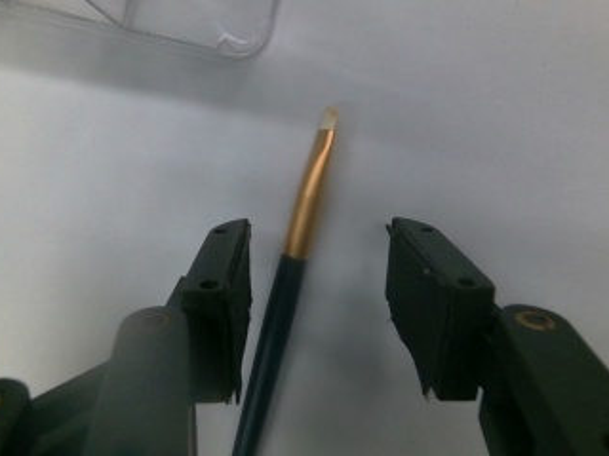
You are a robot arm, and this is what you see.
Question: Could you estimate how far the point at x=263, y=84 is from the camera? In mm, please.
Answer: 115

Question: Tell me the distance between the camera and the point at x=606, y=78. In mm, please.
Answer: 107

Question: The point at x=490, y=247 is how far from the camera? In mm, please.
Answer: 112

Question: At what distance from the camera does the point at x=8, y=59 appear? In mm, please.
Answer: 122

